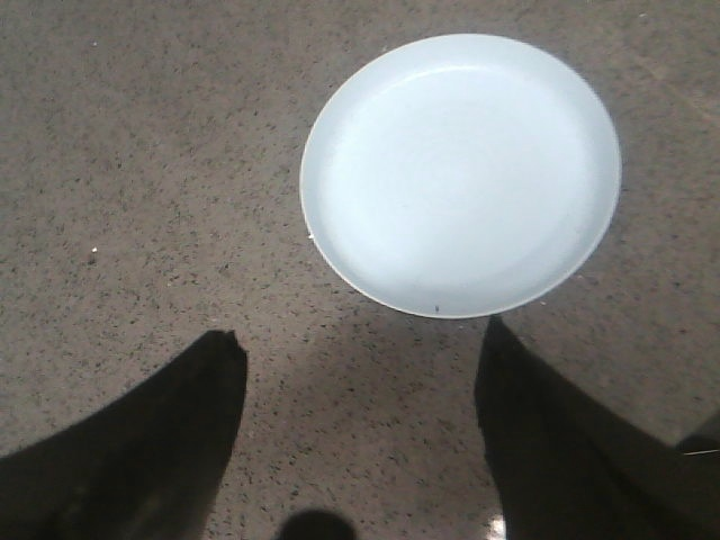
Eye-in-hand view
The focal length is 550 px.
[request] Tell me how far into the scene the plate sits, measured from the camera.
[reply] approx. 0.342m
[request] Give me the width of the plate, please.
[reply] approx. 0.184m
